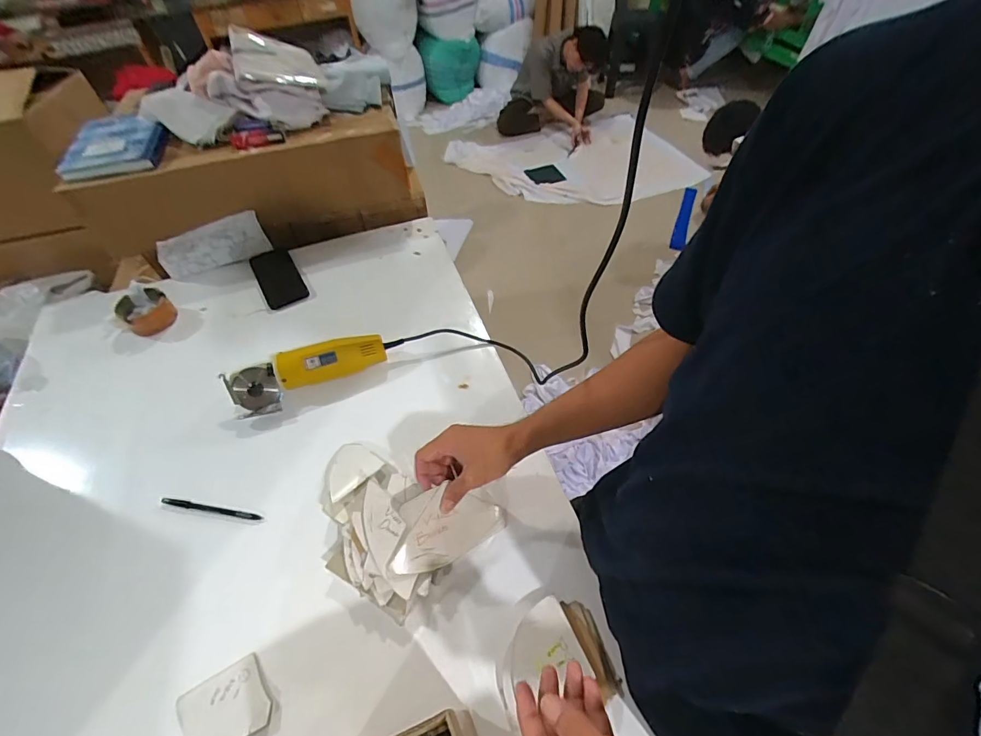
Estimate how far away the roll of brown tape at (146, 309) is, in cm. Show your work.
Edges: (130, 284), (173, 324)
Physical size parallel to the image plane ≈ 10.8 cm
Size in the image = sqrt((173 - 130)^2 + (324 - 284)^2) = 59 px
Focal length ≈ 440 px
Depth = focal length * physical size / size in the image = 440 * 10.8 / 59 = 80.5 cm
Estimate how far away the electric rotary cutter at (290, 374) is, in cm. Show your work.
Edges: (231, 400), (383, 342)
Physical size parallel to the image plane ≈ 26.2 cm
Size in the image = sqrt((383 - 231)^2 + (400 - 342)^2) = 163 px
Depth = focal length * physical size / size in the image = 440 * 26.2 / 163 = 70.7 cm
